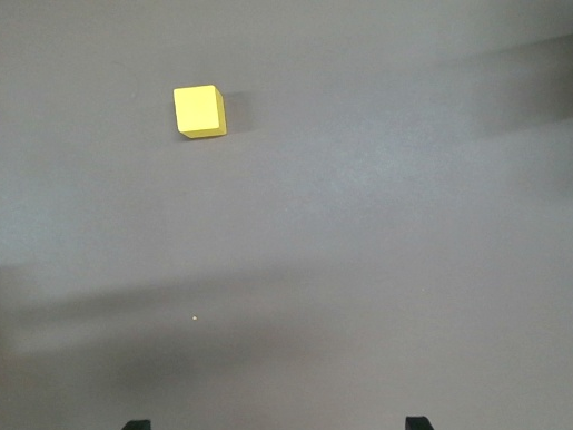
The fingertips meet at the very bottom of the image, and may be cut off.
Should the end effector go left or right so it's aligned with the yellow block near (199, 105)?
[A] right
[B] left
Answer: B
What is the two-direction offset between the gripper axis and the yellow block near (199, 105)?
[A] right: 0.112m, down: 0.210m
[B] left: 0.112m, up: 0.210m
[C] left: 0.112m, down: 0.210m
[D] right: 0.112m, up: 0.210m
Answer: B
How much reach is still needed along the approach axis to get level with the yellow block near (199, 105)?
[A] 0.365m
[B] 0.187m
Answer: A
